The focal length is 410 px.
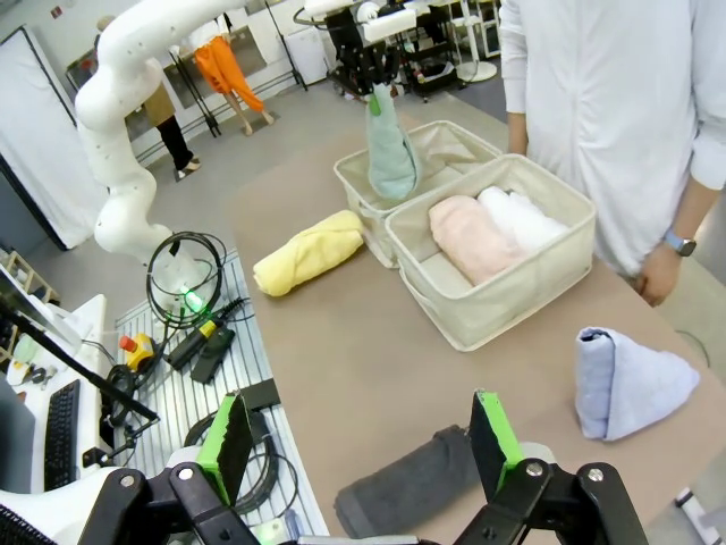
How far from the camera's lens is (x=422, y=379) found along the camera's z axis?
609mm

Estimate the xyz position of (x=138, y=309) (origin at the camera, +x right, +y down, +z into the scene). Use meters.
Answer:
(-0.716, 0.089, 1.183)

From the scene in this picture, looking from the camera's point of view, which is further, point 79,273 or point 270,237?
point 79,273

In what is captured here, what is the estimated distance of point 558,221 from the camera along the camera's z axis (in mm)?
645

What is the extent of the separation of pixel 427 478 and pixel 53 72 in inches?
170.79

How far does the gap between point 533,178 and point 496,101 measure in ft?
7.785

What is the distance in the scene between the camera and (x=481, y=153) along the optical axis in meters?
0.803

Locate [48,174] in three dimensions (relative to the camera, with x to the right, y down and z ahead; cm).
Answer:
(-298.3, -101.1, 300.8)

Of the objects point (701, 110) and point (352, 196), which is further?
point (352, 196)

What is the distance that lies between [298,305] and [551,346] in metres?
0.459

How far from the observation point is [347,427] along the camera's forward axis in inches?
23.37

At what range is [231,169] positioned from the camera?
321.4 centimetres

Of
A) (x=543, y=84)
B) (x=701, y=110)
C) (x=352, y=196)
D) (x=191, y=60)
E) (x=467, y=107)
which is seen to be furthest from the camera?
(x=191, y=60)

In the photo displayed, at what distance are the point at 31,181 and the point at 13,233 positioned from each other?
802mm

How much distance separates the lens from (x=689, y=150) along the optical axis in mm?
480

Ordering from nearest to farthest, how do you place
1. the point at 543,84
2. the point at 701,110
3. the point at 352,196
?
1. the point at 701,110
2. the point at 543,84
3. the point at 352,196

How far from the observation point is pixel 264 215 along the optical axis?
1021 mm

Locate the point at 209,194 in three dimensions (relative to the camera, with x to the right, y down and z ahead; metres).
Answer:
(-1.215, -0.680, 3.055)

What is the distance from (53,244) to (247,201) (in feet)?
13.602

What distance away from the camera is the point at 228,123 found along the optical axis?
3.965 metres

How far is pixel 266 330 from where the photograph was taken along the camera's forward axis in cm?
76.7

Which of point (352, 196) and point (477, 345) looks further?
point (352, 196)

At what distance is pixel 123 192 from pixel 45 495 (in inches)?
27.75
